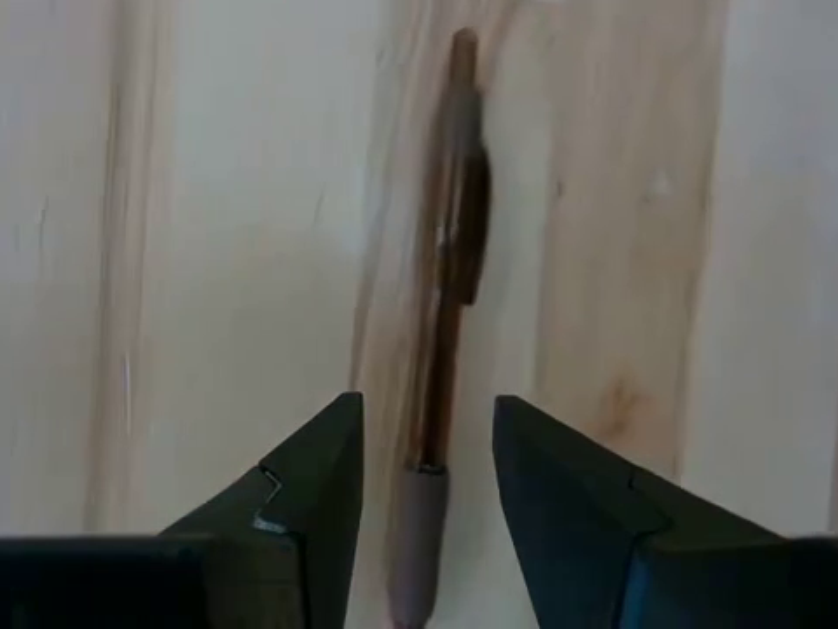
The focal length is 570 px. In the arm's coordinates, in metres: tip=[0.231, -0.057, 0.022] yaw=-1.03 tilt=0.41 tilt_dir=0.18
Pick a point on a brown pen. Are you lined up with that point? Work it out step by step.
Brown pen: pixel (456, 184)
Going straight down, the gripper lands at: (407, 405)
Error right in the image ≈ 0.011 m
Error up in the image ≈ 0.051 m
Image right, in the arm's axes = (cos(yaw), sin(yaw)) = (cos(-1.03), sin(-1.03)) = (0.515, -0.857)
Image up, in the arm's axes = (-sin(yaw), cos(yaw)) = (0.857, 0.515)
Move = error right · image right + error up · image up = 0.011 · (0.515, -0.857) + 0.051 · (0.857, 0.515) = (0.049, 0.017) m
Target = tip + move = (0.231, -0.057) + (0.049, 0.017) = (0.280, -0.040) m
Length of the move = √(0.049² + 0.017²) = 0.052 m
Lined up (within 0.02 m)? 0.052 ≥ 0.02, so no
